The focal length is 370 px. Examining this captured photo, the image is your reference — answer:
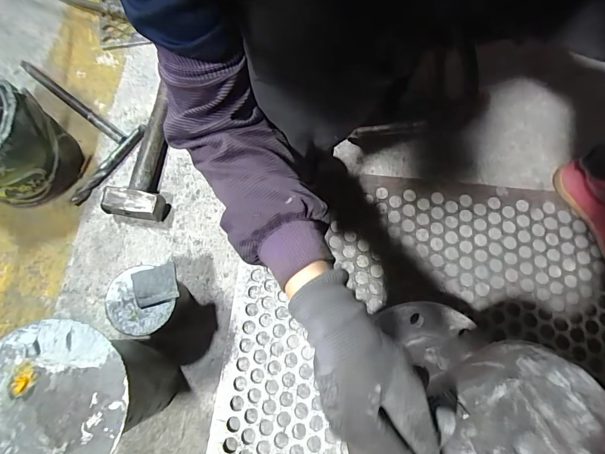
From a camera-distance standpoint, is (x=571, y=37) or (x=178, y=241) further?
(x=178, y=241)

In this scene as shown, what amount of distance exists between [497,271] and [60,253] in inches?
27.14

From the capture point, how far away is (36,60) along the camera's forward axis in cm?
66.5

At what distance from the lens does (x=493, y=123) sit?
0.649 m

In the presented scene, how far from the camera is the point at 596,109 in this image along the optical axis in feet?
2.166

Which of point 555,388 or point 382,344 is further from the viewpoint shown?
point 555,388

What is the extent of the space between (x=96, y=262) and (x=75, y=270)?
31 millimetres

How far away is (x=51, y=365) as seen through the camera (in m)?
0.348

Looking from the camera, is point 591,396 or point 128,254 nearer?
point 591,396

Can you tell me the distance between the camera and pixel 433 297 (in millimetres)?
567

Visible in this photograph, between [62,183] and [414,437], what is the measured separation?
1.955 feet

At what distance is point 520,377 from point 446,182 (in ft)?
1.263

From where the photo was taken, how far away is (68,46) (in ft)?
2.238

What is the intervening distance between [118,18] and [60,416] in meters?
0.690

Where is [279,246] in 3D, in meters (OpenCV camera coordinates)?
(-0.018, 0.016, 0.290)

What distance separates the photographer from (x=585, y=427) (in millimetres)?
251

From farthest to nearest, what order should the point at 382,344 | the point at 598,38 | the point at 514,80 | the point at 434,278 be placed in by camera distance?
the point at 514,80, the point at 434,278, the point at 598,38, the point at 382,344

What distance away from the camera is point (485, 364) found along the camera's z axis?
12.67 inches

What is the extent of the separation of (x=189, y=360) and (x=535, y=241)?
57.0cm

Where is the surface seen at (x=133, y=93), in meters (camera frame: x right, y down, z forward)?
(-0.304, -0.240, 0.659)

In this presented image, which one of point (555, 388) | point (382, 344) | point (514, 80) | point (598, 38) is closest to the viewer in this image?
point (382, 344)

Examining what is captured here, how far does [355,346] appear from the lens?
24.4 centimetres

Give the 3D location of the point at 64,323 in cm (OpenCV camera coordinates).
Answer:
(-23.3, 9.5, 35.9)
